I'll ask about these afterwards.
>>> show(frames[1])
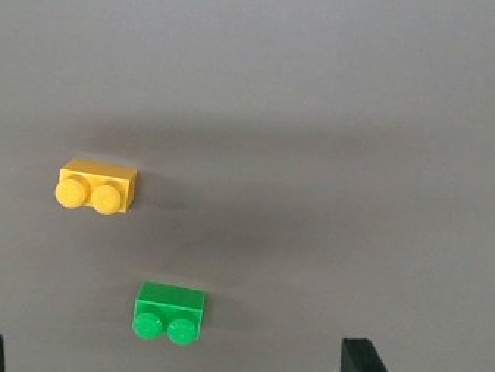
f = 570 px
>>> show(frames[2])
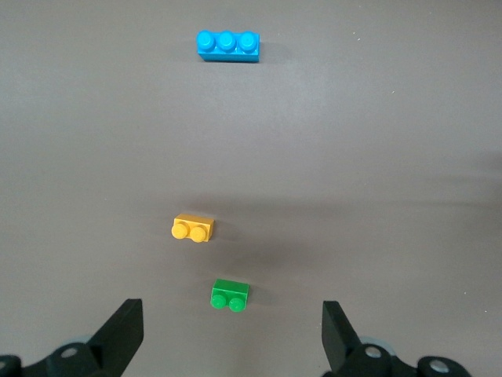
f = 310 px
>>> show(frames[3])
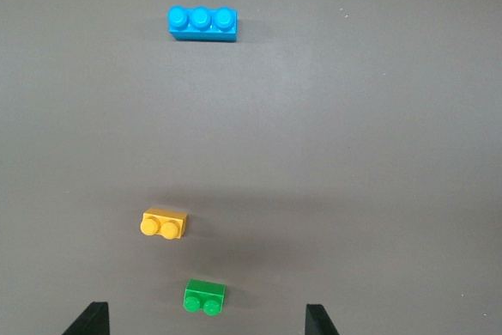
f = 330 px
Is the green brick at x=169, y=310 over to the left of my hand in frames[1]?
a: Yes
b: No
a
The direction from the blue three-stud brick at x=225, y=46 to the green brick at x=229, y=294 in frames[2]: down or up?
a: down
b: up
a
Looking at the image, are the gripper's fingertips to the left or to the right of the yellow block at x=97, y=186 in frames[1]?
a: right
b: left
a
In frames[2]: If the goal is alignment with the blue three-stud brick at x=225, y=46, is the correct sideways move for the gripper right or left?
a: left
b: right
a
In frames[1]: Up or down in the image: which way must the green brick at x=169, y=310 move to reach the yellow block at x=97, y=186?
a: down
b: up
b
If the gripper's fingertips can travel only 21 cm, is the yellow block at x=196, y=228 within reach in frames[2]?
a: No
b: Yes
a
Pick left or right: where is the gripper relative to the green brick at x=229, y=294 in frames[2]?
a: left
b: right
b
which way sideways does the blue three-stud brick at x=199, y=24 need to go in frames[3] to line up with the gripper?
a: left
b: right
b
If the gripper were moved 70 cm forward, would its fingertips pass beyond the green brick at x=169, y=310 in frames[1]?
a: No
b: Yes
b
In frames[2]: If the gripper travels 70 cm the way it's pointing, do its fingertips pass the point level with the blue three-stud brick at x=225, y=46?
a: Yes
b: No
a
